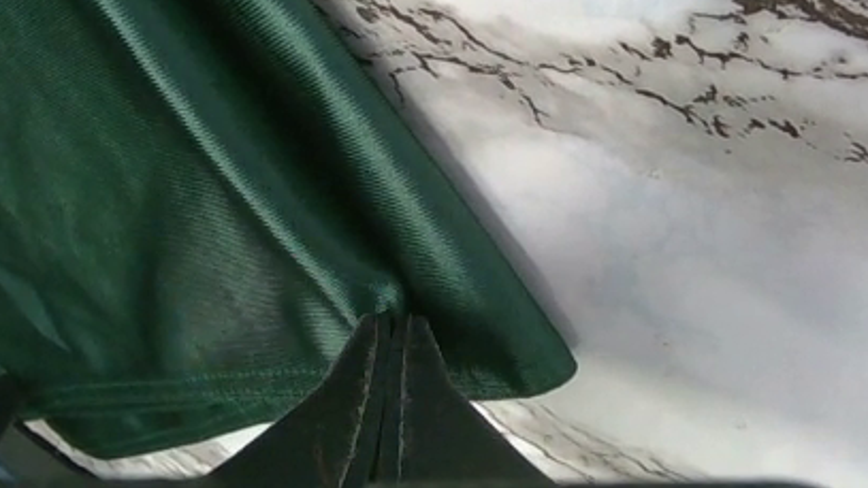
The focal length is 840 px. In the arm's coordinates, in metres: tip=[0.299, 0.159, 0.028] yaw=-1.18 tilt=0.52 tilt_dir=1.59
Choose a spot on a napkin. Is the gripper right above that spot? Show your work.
Napkin: pixel (20, 69)
Where the gripper would land: (414, 310)
Gap right in the image ≈ -0.098 m
Gap up in the image ≈ 0.023 m
Image right, in the arm's axes = (cos(yaw), sin(yaw)) = (cos(-1.18), sin(-1.18)) = (0.381, -0.925)
Image up, in the arm's axes = (-sin(yaw), cos(yaw)) = (0.925, 0.381)
Move = gap right × image right + gap up × image up = -0.098 × (0.381, -0.925) + 0.023 × (0.925, 0.381) = (-0.016, 0.099) m
Target = tip + move = (0.299, 0.159) + (-0.016, 0.099) = (0.283, 0.258) m
Length of the move = √((-0.016)² + 0.099²) = 0.100 m
Lined up (within 0.02 m)? 0.100 ≥ 0.02, so no
